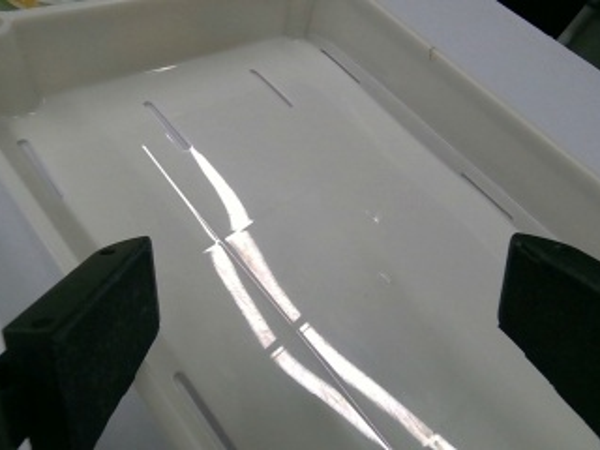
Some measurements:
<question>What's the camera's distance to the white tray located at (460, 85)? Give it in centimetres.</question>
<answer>Roughly 21.1 centimeters from the viewpoint.</answer>
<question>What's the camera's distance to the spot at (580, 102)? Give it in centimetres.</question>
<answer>Roughly 31.4 centimeters from the viewpoint.</answer>
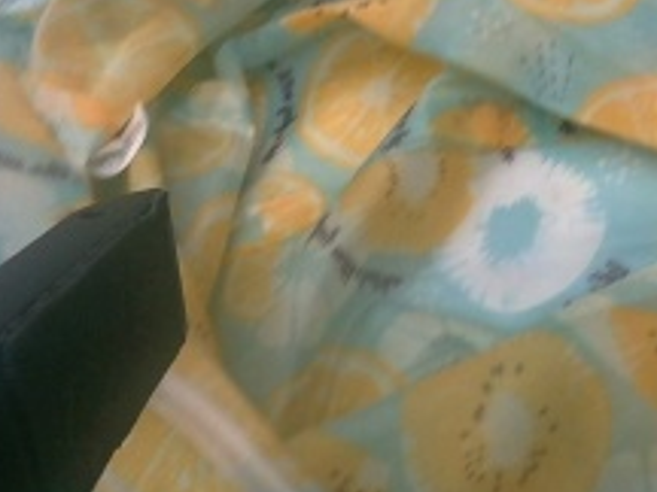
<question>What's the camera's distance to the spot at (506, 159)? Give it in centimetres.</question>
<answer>Roughly 18.5 centimeters from the viewpoint.</answer>
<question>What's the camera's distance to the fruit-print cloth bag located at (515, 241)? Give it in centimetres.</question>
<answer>Roughly 17.8 centimeters from the viewpoint.</answer>
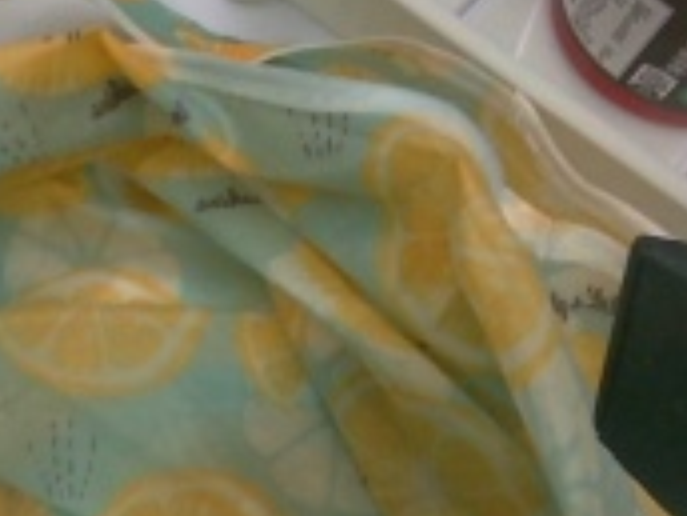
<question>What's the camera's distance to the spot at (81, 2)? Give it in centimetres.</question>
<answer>Roughly 19.0 centimeters from the viewpoint.</answer>
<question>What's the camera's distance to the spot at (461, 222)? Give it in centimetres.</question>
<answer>Roughly 14.8 centimeters from the viewpoint.</answer>
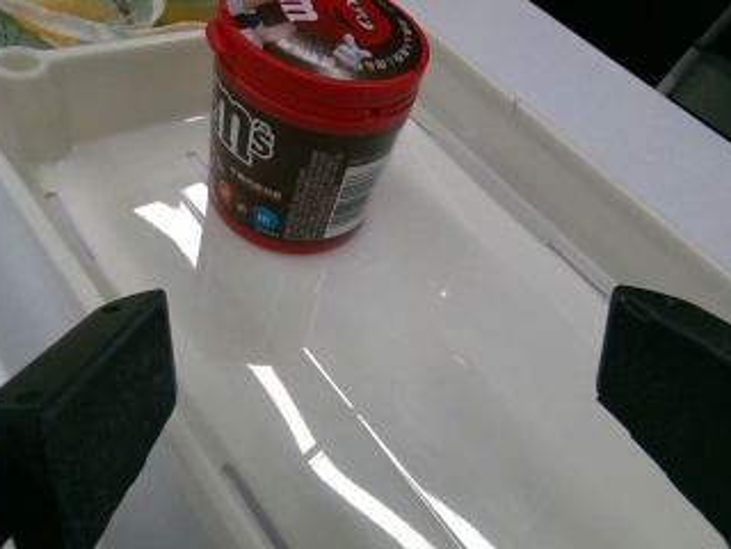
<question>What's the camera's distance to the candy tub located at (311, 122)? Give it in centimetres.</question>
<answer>Roughly 13.8 centimeters from the viewpoint.</answer>
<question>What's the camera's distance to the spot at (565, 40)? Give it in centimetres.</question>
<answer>Roughly 40.3 centimeters from the viewpoint.</answer>
